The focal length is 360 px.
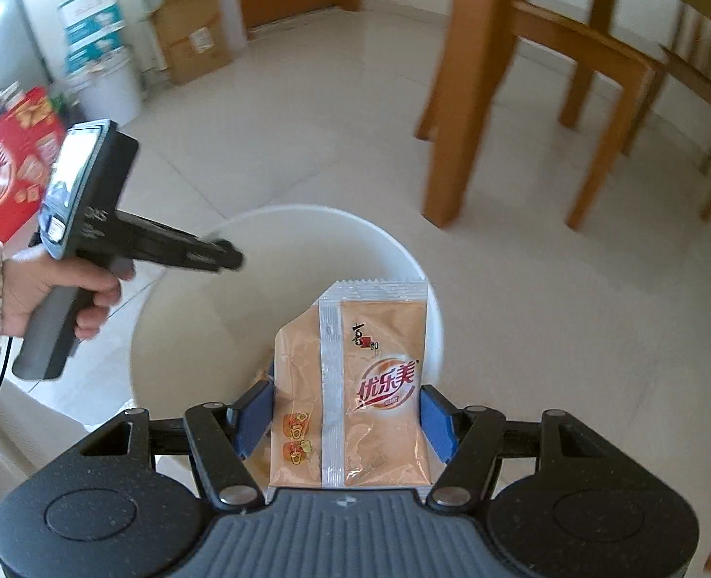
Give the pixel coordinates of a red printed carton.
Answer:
(4,178)

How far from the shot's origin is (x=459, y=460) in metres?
0.07

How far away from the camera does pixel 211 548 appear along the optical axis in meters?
0.04

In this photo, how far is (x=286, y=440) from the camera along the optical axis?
0.11 m

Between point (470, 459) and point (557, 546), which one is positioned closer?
point (557, 546)

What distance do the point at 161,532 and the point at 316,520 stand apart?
0.03 metres

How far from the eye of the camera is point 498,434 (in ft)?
0.25

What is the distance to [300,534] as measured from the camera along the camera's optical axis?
0.05 m

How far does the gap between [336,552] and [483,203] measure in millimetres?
826

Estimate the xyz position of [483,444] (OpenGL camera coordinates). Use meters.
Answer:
(0.029, -0.035, -0.072)

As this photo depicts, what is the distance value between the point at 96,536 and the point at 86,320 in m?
0.20

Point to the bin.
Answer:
(198,324)

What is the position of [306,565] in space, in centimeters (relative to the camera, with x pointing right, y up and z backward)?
(-0.7, -3.8, -3.9)

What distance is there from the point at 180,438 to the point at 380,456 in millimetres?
64

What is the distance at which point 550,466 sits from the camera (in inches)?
2.31

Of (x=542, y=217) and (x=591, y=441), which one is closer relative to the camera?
(x=591, y=441)

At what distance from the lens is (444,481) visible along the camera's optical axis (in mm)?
60

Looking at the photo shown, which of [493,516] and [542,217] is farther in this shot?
[542,217]

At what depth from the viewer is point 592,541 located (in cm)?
3.6
